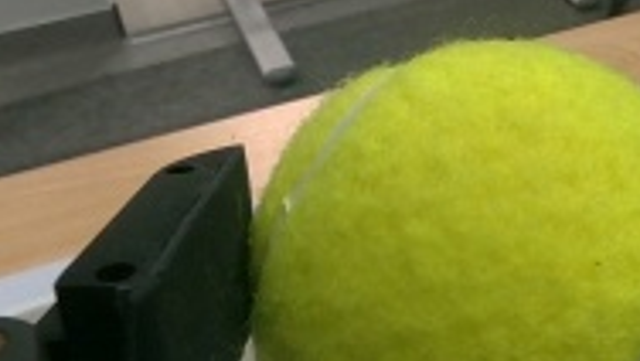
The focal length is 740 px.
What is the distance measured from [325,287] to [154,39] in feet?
5.93

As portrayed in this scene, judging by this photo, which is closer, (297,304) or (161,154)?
(297,304)

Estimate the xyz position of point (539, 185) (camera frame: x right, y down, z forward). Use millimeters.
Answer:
(26, 0, 85)

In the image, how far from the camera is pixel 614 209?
0.08 meters

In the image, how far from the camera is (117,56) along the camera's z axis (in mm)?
1790

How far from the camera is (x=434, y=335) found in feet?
0.28

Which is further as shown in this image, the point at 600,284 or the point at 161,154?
the point at 161,154

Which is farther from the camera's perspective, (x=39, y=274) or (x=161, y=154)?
(x=161, y=154)

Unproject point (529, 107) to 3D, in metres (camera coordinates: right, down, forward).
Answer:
(0.026, -0.009, 0.090)

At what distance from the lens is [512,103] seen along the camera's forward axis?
0.09 metres

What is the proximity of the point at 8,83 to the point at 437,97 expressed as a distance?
5.814 ft

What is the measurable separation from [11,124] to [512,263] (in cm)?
166.3

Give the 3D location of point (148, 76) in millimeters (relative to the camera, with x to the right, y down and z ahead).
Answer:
(-363, -220, 1725)

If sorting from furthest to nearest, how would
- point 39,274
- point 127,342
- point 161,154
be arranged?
point 161,154
point 39,274
point 127,342

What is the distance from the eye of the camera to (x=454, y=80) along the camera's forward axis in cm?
9.5

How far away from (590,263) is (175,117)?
1.57 m

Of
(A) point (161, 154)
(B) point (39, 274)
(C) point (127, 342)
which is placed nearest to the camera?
(C) point (127, 342)

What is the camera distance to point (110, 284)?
0.252ft

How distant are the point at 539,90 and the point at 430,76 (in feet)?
0.05

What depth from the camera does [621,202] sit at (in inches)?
3.31

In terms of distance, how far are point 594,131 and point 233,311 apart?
5.3 cm

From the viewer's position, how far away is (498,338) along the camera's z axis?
8.2 cm

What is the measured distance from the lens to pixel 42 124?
1.61 metres
